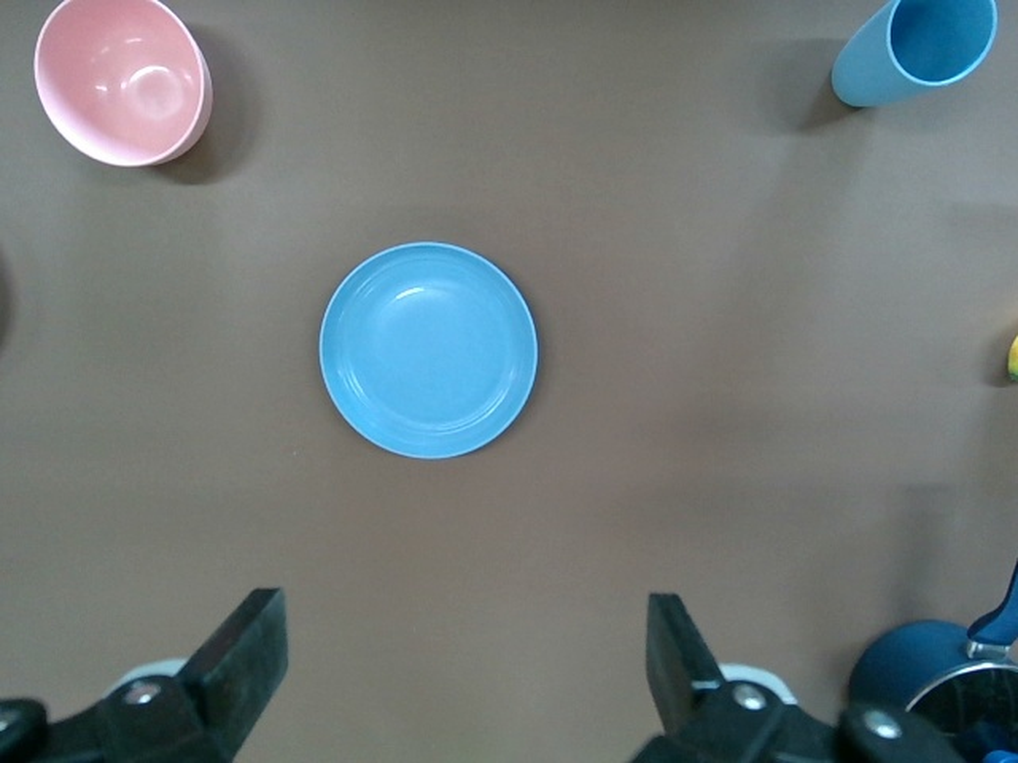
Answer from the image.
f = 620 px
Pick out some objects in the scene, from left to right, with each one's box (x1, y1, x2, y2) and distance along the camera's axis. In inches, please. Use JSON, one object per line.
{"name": "pink bowl", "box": [35, 0, 213, 167], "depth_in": 21.0}
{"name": "blue plate", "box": [320, 242, 538, 459], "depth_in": 22.8}
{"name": "blue cup", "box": [832, 0, 997, 107], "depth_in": 20.4}

